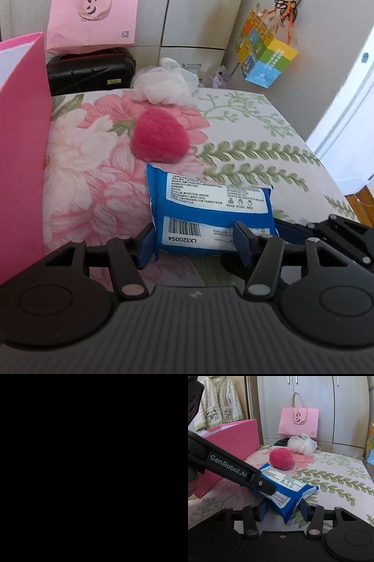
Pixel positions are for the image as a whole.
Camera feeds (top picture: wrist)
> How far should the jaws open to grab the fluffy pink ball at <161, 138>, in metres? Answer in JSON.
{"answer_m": 0.060}
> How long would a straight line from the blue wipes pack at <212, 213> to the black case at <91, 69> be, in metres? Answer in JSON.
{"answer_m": 0.666}
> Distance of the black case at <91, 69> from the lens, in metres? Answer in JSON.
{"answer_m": 0.582}
